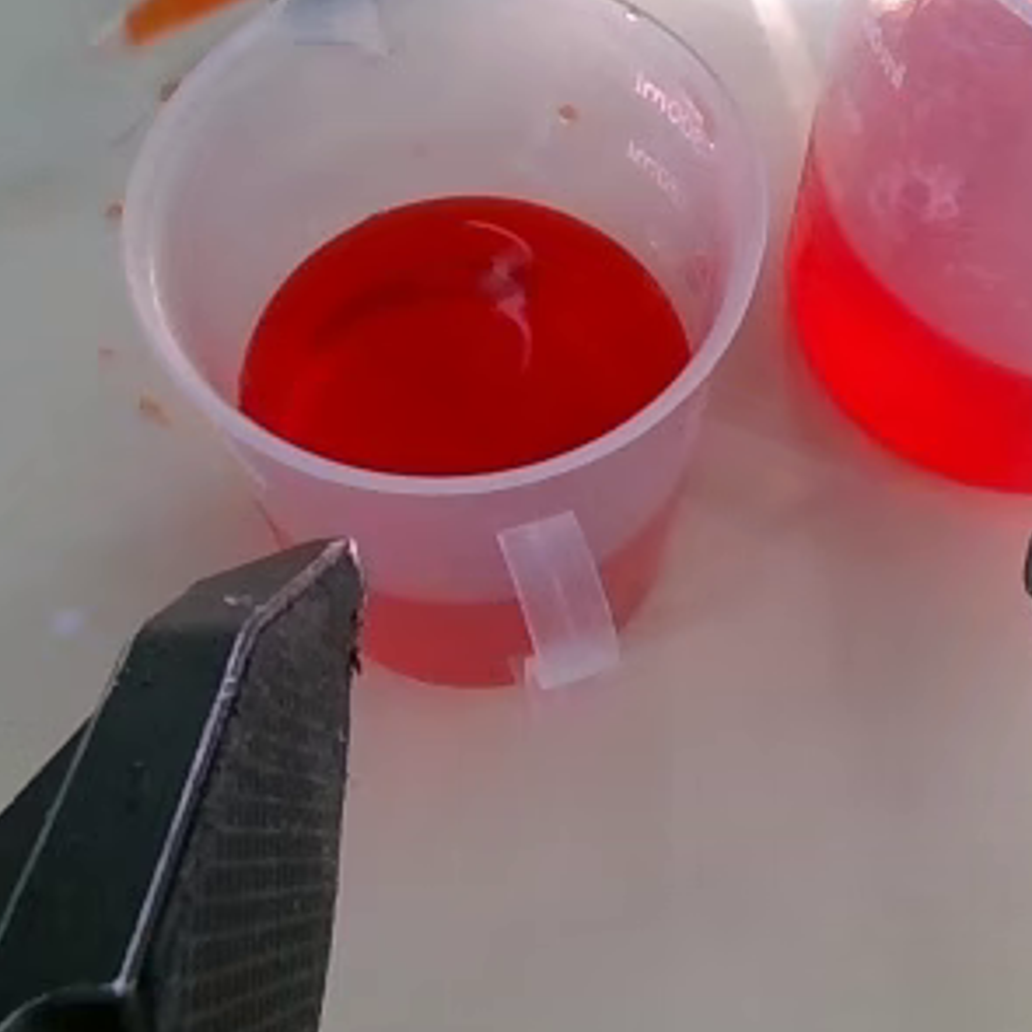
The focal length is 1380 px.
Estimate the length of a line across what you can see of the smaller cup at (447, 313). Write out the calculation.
Physical size ≈ 7.5 cm
Edges: (126, 204), (702, 401)
Apparent size = sqrt((702 - 126)^2 + (401 - 204)^2) = 609 px
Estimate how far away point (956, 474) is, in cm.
24.0
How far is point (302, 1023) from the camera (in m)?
0.079
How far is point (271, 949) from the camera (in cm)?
7.3
